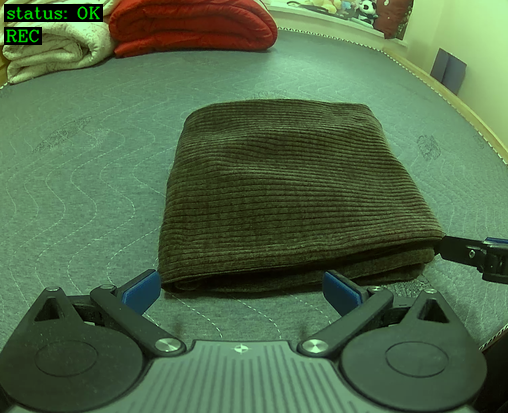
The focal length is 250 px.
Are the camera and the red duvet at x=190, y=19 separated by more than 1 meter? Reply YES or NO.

NO

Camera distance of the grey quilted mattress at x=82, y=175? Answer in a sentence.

Its depth is about 0.275 meters.

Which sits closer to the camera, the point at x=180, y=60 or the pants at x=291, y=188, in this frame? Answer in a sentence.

The pants at x=291, y=188 are in front.

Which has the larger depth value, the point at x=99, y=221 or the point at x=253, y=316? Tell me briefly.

The point at x=99, y=221, by depth.

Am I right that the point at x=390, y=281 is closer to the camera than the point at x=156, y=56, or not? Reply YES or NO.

YES

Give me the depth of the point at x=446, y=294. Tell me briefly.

Somewhere near 0.204 meters.

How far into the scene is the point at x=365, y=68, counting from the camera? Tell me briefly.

Roughly 0.695 meters.

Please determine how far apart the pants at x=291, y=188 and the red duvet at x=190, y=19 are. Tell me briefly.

0.708 meters or so.

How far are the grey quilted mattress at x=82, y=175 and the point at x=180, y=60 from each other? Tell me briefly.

0.477 meters

